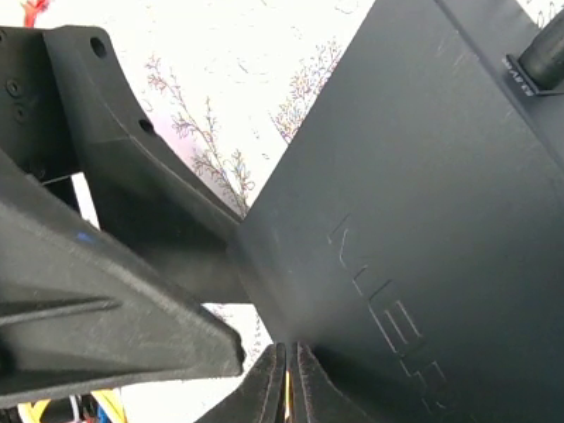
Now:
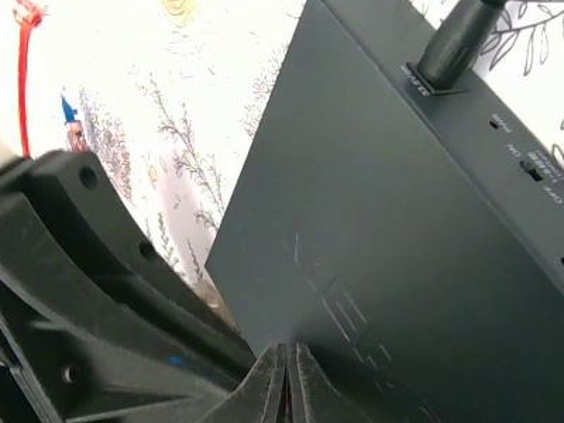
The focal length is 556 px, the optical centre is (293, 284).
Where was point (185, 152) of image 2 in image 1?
[206, 152]
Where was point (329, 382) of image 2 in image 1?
on the gripper
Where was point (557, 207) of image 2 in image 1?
out of view
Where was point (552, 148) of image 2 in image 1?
out of view
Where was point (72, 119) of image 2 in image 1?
hidden
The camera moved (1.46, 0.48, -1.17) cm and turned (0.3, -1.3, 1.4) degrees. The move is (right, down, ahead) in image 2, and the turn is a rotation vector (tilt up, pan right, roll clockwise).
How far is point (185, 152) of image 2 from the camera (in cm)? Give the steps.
Same point in image 1: (206, 152)
Lens distortion: small
Corrected for the turn = (206, 152) rotated by (-0.3, 1.3, -1.4) degrees = (216, 158)
Shift in x = 216 − 185 = 31 px
Pixels from centre = 216 − 293 = -77 px
Depth = (focal length × move right − pixels from centre × move ahead) ÷ shift = (556 × 1.46 − (-77) × (-1.17)) ÷ 31 = (811.76 − 90.09) ÷ 31 = 721.67 ÷ 31 = 23.3 cm
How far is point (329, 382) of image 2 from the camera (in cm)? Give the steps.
Same point in image 1: it moves with the camera, so can't triangulate
Estimated depth ≈ 11.0 cm
